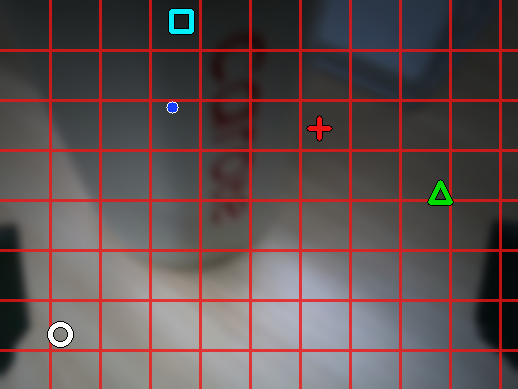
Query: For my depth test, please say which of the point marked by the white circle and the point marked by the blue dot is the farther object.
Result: the point marked by the white circle
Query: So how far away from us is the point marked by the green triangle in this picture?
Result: 18.8 centimetres
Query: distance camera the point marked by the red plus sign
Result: 20.5 centimetres
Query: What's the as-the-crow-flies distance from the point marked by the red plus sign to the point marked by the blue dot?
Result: 11.7 centimetres
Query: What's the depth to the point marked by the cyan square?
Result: 8.2 centimetres
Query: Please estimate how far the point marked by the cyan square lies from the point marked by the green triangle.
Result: 13.8 centimetres
